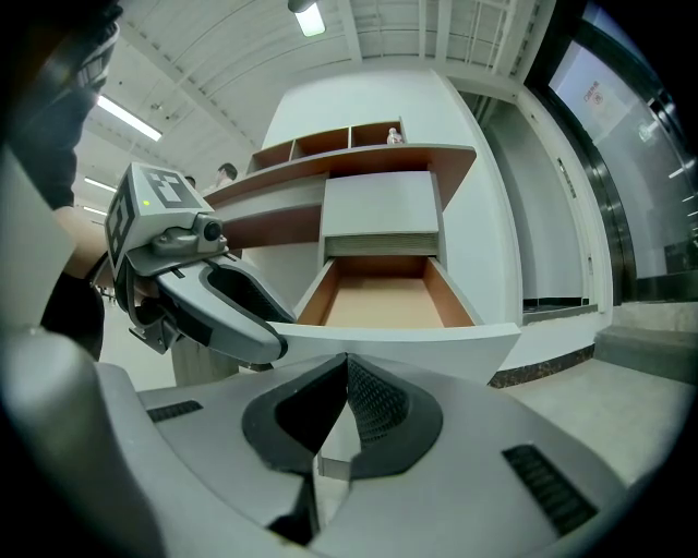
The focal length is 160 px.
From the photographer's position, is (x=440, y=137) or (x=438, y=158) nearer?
(x=438, y=158)

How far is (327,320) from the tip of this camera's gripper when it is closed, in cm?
12.6

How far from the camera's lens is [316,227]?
1.428 feet

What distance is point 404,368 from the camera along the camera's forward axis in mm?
82

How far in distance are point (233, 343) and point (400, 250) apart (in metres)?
0.27

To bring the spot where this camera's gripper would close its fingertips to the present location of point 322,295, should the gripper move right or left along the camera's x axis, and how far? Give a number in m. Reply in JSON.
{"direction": "left", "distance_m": 0.032}

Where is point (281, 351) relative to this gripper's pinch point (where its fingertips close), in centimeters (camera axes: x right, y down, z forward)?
(-4.0, 0.0, -0.3)

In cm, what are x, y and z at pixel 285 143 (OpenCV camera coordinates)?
(-36.2, -74.2, 74.2)

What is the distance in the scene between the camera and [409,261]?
12.36 inches

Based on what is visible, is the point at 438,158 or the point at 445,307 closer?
the point at 445,307

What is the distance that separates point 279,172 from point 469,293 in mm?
774

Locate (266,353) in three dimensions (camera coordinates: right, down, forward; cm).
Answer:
(-5.4, 5.1, 9.4)

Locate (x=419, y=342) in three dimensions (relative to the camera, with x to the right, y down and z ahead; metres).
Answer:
(0.049, 0.047, 0.106)

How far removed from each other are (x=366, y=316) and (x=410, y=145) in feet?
1.01

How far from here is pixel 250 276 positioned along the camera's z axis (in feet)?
0.46

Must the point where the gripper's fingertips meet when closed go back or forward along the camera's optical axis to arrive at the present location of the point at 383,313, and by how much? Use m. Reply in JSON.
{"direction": "forward", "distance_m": 0.133}

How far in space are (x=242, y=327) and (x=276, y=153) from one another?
110.1 centimetres

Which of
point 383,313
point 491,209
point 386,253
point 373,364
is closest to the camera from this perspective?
point 373,364

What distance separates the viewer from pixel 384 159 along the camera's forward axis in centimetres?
27.7

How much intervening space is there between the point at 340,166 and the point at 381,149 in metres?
0.09

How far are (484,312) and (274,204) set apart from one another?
842 millimetres

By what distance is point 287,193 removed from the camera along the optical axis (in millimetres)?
333

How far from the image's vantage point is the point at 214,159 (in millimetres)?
2125

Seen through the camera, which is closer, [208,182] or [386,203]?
[386,203]

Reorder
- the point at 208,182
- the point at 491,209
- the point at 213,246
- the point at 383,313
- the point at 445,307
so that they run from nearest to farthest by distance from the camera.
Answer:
the point at 213,246 < the point at 445,307 < the point at 383,313 < the point at 491,209 < the point at 208,182

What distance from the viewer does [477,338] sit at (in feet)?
0.33

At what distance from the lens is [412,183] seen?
0.26m
